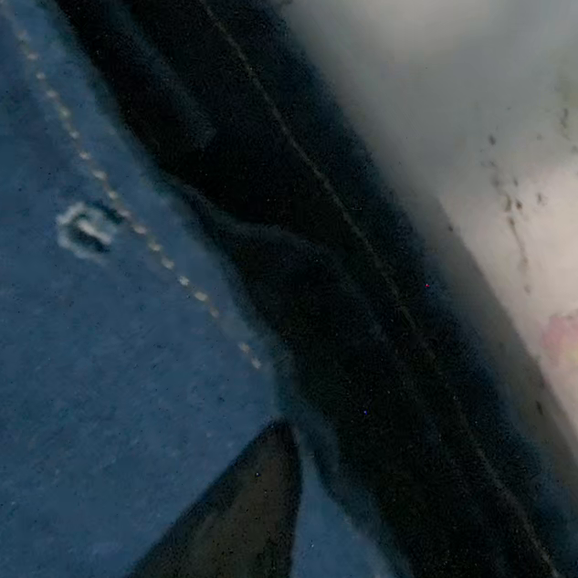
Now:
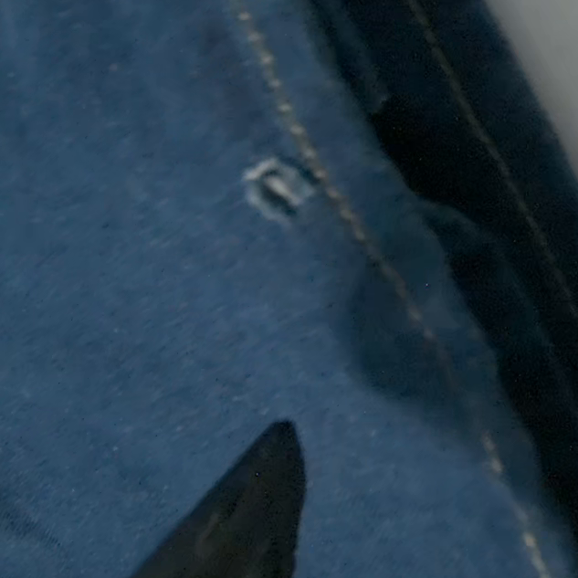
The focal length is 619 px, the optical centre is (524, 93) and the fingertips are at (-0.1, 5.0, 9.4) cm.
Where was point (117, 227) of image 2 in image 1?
out of view
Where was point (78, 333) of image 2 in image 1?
out of view
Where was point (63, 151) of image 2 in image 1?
out of view
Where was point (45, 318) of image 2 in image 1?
out of view
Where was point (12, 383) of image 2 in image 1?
out of view
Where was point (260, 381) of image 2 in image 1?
[126, 412]
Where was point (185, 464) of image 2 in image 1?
[74, 506]
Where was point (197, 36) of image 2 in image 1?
[3, 98]
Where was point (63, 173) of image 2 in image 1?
out of view
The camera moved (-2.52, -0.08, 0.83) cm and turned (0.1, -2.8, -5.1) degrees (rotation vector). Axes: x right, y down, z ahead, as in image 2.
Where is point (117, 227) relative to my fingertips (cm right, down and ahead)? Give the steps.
Match in image 1: out of view, so can't triangulate
Depth by eye ≈ 12.7 cm
Right of the camera ≈ -8.4 cm
Down from the camera ≈ 2.6 cm
Offset = (right, down, depth) - fingertips = (-8.4, 2.6, 12.7) - (-0.1, 5.0, 9.4) = (-8.3, -2.4, 3.3) cm
Between the fingers? no
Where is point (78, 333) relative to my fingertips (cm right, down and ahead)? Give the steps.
Match in image 1: out of view, so can't triangulate
Depth by eye ≈ 14.5 cm
Right of the camera ≈ -10.5 cm
Down from the camera ≈ 5.3 cm
Offset = (right, down, depth) - fingertips = (-10.5, 5.3, 14.5) - (-0.1, 5.0, 9.4) = (-10.4, 0.3, 5.1) cm
Between the fingers? no
